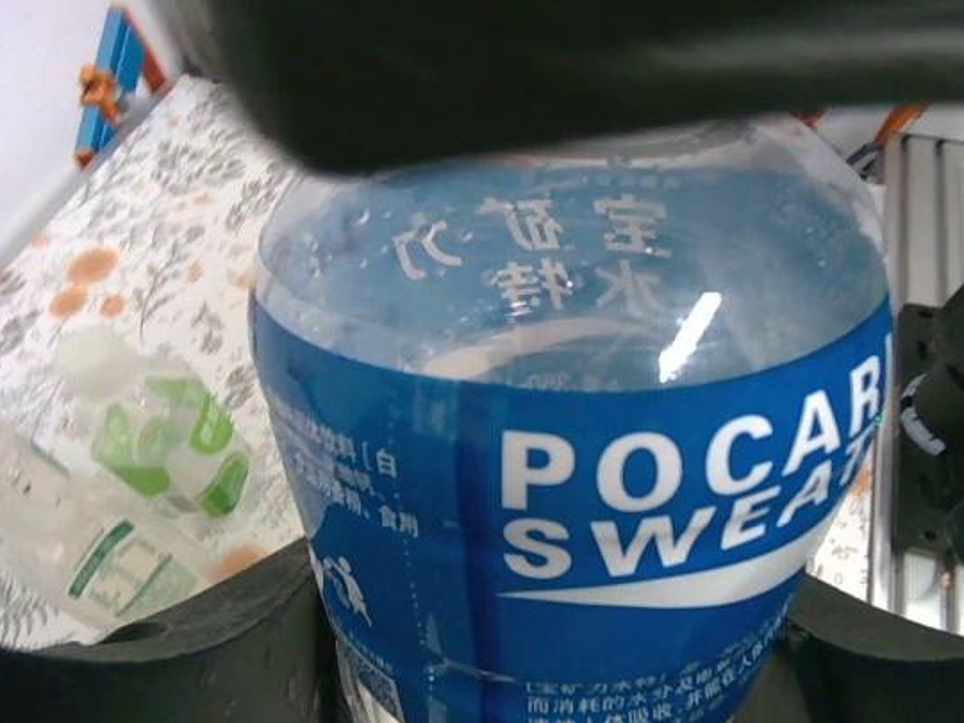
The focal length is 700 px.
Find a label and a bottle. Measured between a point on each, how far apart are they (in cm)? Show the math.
Label: at (557, 572), depth: about 5.7 cm
Bottle: at (573, 381), depth: about 5.0 cm
Difference in the image plane: about 1.5 cm
Depth difference = 5.7 - 5.0 = 0.7 cm
Total distance = sqrt(difference in the image plane^2 + depth difference^2) = sqrt(1.5^2 + 0.7^2) = 1.7 cm
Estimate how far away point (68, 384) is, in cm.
33.6
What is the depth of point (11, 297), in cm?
57.2
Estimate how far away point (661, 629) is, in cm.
6.2
